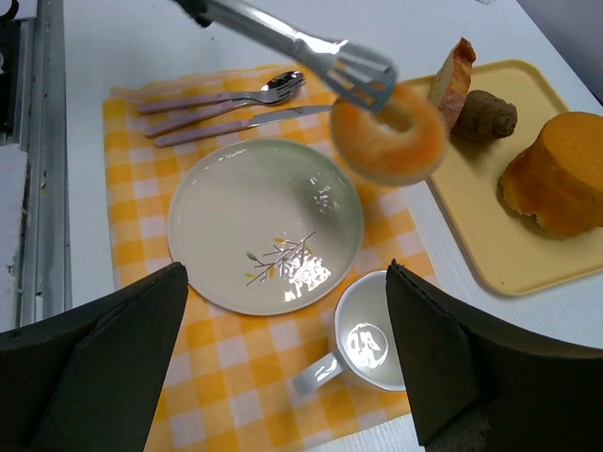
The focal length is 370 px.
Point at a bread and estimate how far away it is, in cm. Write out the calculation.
Pixel: (551, 183)
Opposite edges: (552, 119), (552, 233)
Size in pixels = 233 - 119 = 114 px
Physical size: about 12.1 cm
Depth = focal length * physical size / size in pixels = 370 * 12.1 / 114 = 39.3 cm
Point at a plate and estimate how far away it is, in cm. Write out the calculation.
Pixel: (267, 223)
Opposite edges: (168, 226), (363, 226)
Size in pixels = 363 - 168 = 195 px
Physical size: about 21.0 cm
Depth = focal length * physical size / size in pixels = 370 * 21.0 / 195 = 39.8 cm
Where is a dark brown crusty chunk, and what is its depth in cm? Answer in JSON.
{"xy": [486, 120], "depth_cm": 40.6}
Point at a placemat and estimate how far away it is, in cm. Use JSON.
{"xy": [229, 397], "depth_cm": 32.7}
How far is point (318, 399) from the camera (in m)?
0.331
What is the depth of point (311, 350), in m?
0.351
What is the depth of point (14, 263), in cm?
38.4
